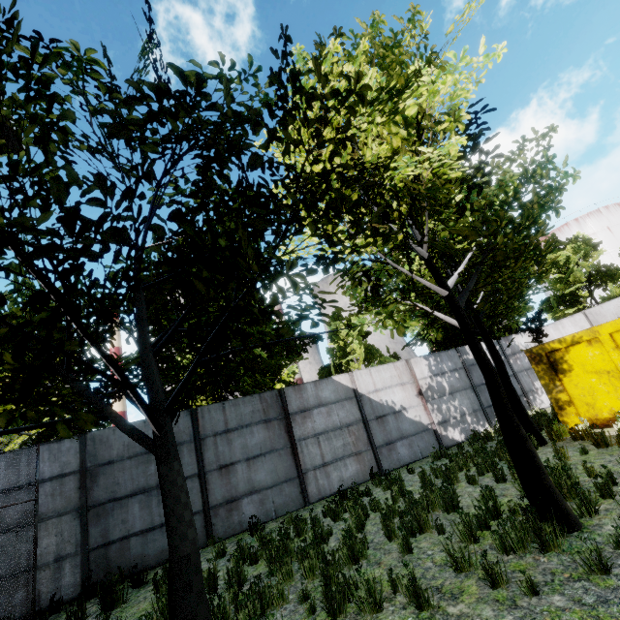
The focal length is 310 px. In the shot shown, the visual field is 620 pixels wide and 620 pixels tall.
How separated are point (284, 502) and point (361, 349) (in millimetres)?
11371

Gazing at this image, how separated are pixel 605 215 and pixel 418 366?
141 ft

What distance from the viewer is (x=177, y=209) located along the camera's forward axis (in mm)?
4957

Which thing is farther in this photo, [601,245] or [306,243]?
[601,245]

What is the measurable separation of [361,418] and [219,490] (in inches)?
211

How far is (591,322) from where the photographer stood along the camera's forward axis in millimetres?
14398

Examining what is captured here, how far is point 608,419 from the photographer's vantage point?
27.8ft

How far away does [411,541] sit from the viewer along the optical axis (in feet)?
17.5

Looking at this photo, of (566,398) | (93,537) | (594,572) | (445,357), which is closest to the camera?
(594,572)

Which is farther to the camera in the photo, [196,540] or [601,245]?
[601,245]

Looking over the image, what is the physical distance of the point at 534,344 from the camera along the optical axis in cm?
1647

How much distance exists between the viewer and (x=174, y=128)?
354cm

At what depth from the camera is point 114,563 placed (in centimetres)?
779

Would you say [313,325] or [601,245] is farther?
[601,245]

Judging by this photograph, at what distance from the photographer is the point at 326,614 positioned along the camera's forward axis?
391 cm

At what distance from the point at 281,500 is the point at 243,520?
121 cm

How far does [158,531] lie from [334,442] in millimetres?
5698

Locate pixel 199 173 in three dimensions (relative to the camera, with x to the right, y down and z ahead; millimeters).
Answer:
(-1687, -2070, 4715)

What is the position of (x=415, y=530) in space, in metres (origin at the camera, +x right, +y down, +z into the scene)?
(1.84, 3.85, 5.42)

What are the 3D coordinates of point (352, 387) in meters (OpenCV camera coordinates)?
(1.62, 2.97, 11.95)

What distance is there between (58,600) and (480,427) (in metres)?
14.3

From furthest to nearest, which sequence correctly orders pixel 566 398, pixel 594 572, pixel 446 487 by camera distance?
pixel 566 398 > pixel 446 487 > pixel 594 572

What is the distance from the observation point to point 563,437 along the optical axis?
898 centimetres
